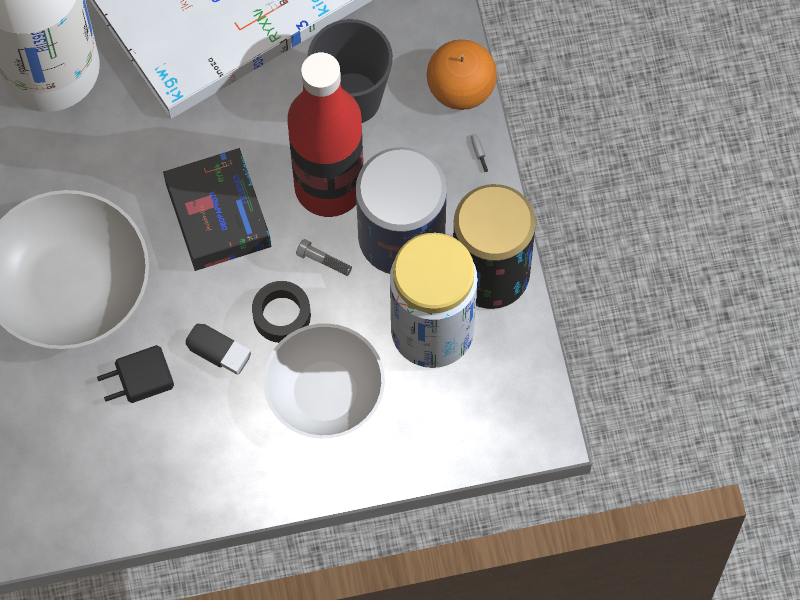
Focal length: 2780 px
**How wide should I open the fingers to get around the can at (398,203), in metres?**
0.07

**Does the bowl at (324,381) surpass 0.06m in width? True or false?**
True

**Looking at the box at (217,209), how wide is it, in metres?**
0.07

